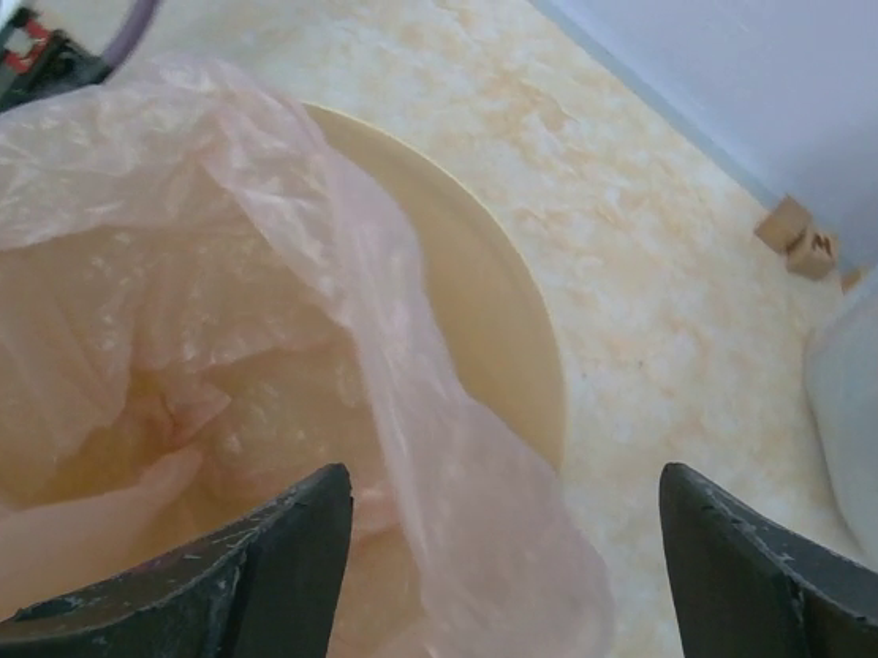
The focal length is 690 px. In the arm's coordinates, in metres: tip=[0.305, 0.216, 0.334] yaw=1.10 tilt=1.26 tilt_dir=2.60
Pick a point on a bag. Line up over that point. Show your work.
Bag: at (146, 339)
Going straight down, the gripper lands at: (469, 519)
Error right in the image ~ -0.129 m
Error up in the image ~ 0.096 m
Image right, in the arm's axes = (cos(yaw), sin(yaw)) = (cos(1.10), sin(1.10)) = (0.454, 0.891)
Image up, in the arm's axes = (-sin(yaw), cos(yaw)) = (-0.891, 0.454)
Move = error right * image right + error up * image up = -0.129 * (0.454, 0.891) + 0.096 * (-0.891, 0.454) = (-0.144, -0.071) m
New position = tip + move = (0.305, 0.216) + (-0.144, -0.071) = (0.161, 0.145) m
Length of the move = sqrt((-0.144)**2 + (-0.071)**2) = 0.161 m
Lined up before moving (within 0.02 m)? 0.161 >= 0.02, so no
